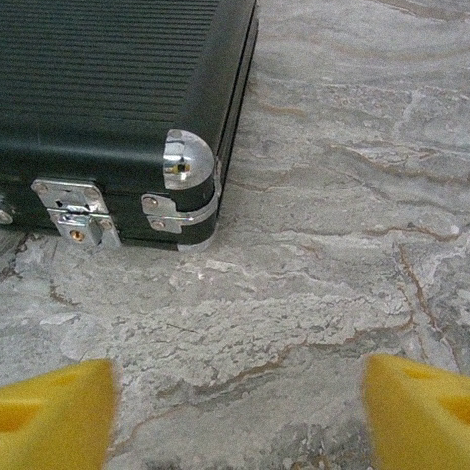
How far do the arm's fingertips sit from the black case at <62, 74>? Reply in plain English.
The Euclidean distance from the gripper fingertips to the black case at <62, 74> is 14.2 cm.
